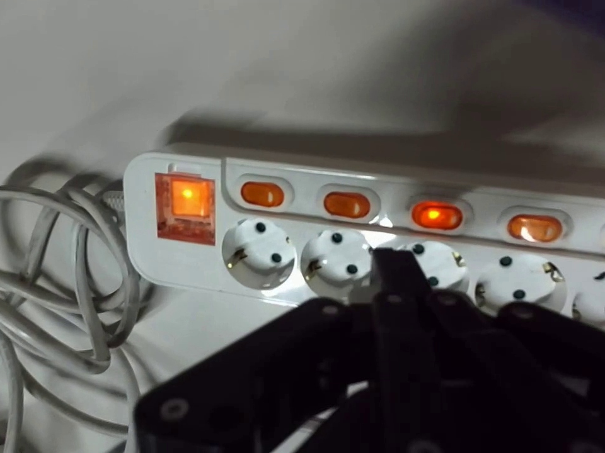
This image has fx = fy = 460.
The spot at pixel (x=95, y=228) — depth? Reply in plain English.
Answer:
Roughly 27.4 centimeters.
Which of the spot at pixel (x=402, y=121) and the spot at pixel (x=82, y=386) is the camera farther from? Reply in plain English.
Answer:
That's the spot at pixel (x=82, y=386).
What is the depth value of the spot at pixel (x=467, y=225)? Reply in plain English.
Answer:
Estimated at 21.1 centimeters.
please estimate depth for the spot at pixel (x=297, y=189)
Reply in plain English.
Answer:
Roughly 22.4 centimeters from the viewpoint.
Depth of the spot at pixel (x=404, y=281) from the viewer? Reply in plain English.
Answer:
Roughly 14.1 centimeters from the viewpoint.
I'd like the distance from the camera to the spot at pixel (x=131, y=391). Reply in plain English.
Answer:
The camera is 31.3 centimeters from the spot at pixel (x=131, y=391).
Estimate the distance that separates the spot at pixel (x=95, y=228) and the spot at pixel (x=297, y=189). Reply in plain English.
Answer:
Straight line: 13.0 centimeters.
